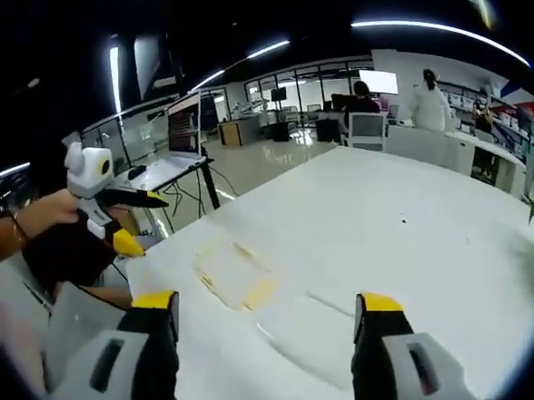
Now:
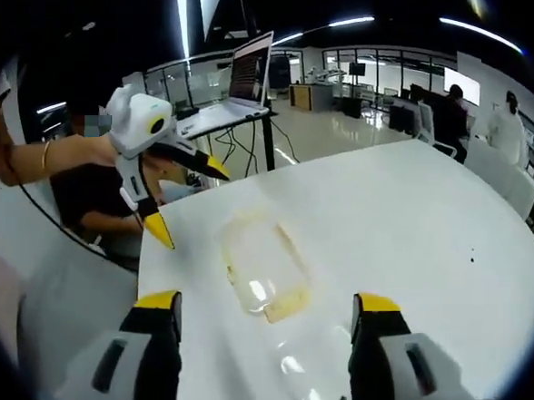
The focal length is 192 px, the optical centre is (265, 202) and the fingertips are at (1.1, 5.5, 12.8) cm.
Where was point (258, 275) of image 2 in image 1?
[232, 283]
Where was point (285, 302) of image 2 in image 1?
[258, 295]
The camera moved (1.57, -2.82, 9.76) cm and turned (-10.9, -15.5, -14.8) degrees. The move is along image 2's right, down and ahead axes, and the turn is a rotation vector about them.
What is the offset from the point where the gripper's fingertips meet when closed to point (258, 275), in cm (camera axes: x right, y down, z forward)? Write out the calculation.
Same point in image 1: (232, 283)
Lens distortion: too large to triangulate
Depth by eye ≈ 26.8 cm
Right of the camera ≈ -1.0 cm
Down from the camera ≈ 10.8 cm
From the fingertips = (right, down, depth) - fingertips = (-1.0, 10.8, 26.8) - (1.1, 5.5, 12.8) = (-2.1, 5.3, 14.0) cm
If I closed now, would that point be between the fingertips? no
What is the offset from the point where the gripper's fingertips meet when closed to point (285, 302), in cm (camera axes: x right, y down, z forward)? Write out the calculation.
Same point in image 1: (258, 295)
Lens distortion: noticeable, but triangulation still works here
With the camera's turn undone = (258, 295) rotated by (10.9, 15.5, 14.8) degrees = (291, 256)
Disparity in y = 256 - 302 = -46 px
Pixels from centre = 256 - 202 = 54 px
Depth = (focal length × move down - pixels from centre × move ahead) / disparity = (192 × (-2.82) - 54 × 9.76) / (-46) = (-541.44 - 527.04) / (-46) = -1068.48 / (-46) = 23.2 cm
Right of the camera ≈ 2.8 cm
Down from the camera ≈ 13.5 cm
From the fingertips = (right, down, depth) - fingertips = (2.8, 13.5, 23.2) - (1.1, 5.5, 12.8) = (1.7, 8.0, 10.4) cm
If I closed now, would that point be between the fingertips? no
